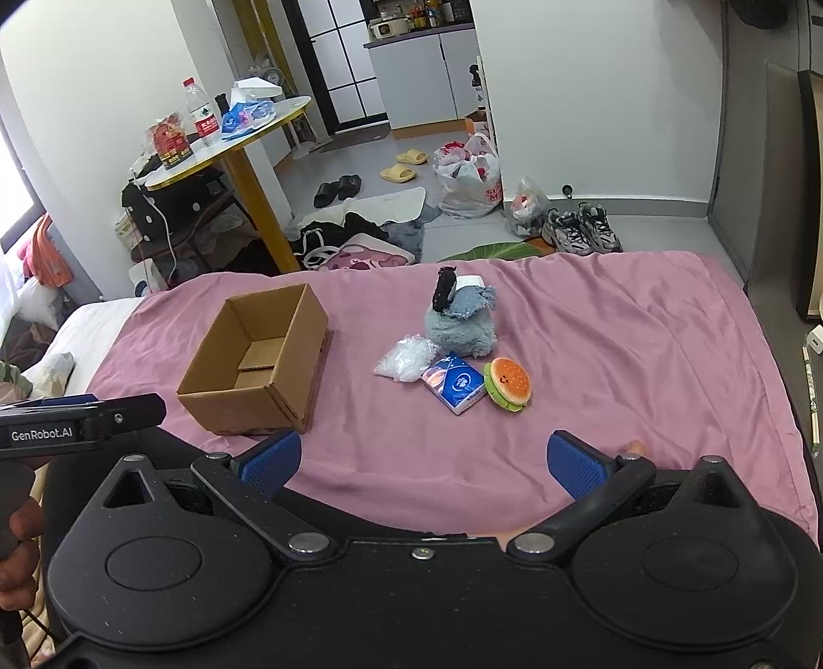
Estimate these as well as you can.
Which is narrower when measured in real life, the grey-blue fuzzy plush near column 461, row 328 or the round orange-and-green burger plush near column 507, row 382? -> the round orange-and-green burger plush
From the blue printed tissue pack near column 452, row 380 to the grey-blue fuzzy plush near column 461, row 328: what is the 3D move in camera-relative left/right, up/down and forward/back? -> 0.01 m right, 0.06 m up, 0.01 m forward
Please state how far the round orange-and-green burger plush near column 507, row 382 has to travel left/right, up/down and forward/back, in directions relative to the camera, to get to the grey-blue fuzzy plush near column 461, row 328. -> 0.04 m left, 0.06 m up, 0.05 m forward
